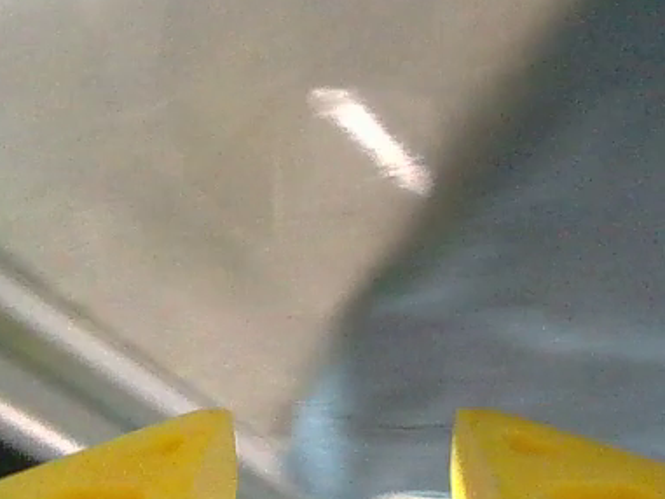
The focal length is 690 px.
<question>Could you estimate how far the point at (418, 304) is from the camera? Answer in centimetres. A rough figure will do.</question>
<answer>About 11 cm.</answer>
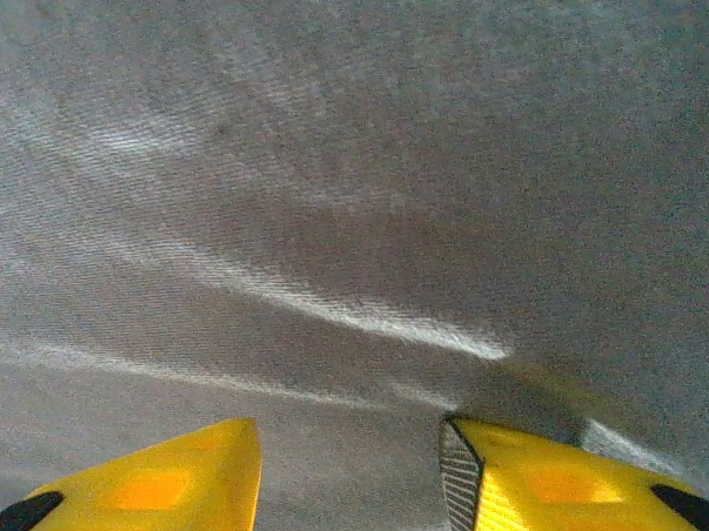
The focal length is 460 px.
<question>Could you estimate how far the point at (232, 365) is from the camera? Answer in centimetres. A rough figure will do.</question>
<answer>About 10 cm.</answer>
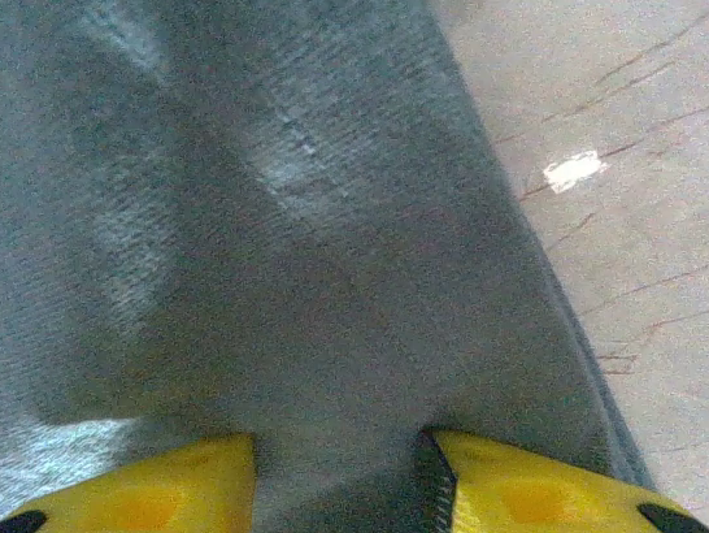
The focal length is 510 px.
<question>Could you estimate how far the point at (100, 519) is from the camera? Answer in centimetres. A rough figure will do.</question>
<answer>About 6 cm.</answer>
